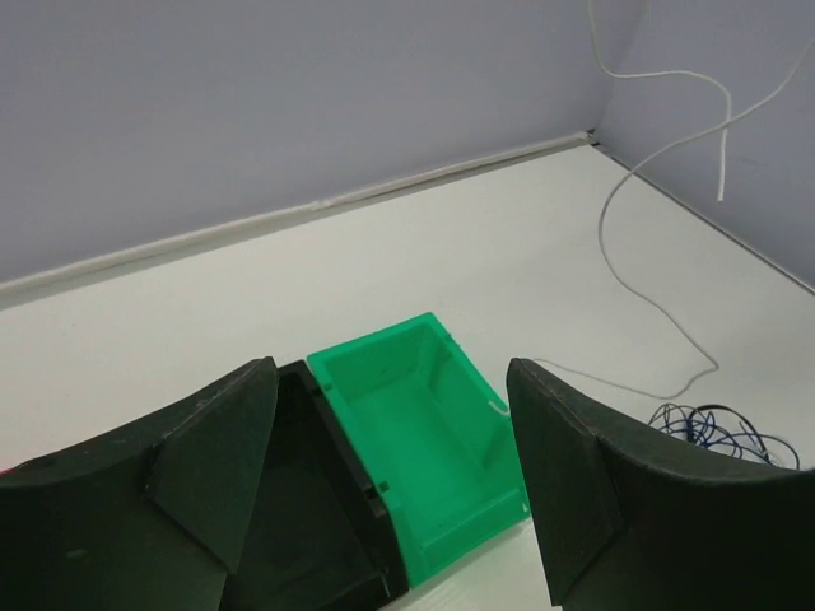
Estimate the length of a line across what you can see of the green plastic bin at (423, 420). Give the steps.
Real size ≈ 17.9 cm
Edges: (382, 330), (480, 543)
Apparent size = √((480 - 382)² + (543 - 330)²) = 234 px
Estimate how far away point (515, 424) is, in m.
0.145
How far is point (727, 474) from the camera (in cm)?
6.1
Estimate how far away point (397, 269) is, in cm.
59.1
